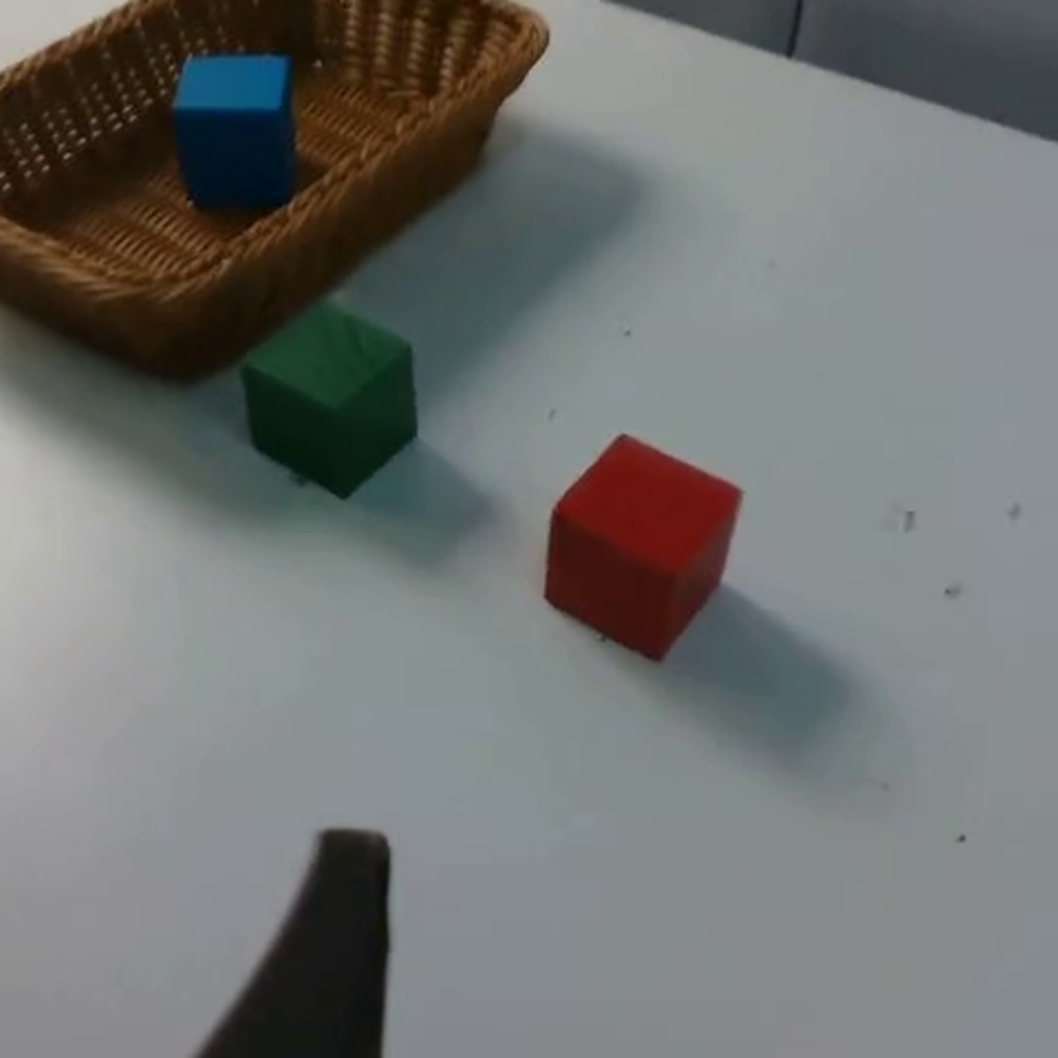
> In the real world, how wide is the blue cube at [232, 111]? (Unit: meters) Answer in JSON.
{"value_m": 0.056}
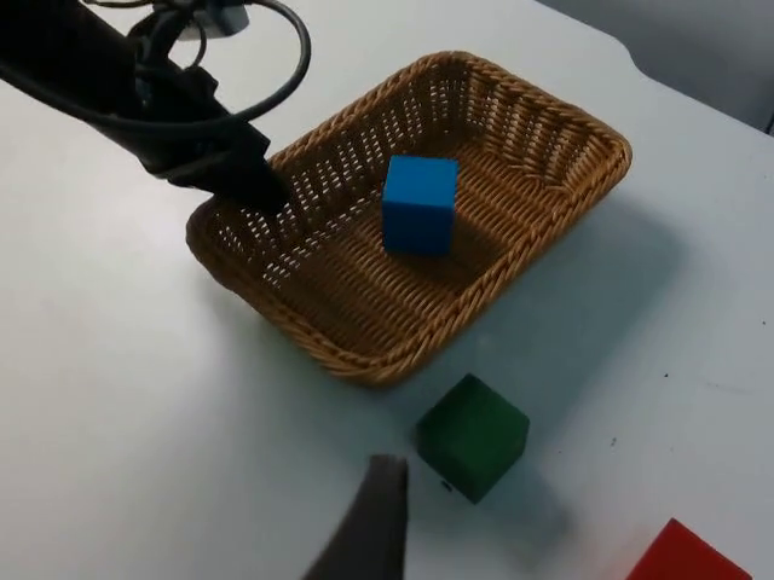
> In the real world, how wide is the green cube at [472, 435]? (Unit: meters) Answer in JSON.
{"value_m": 0.062}
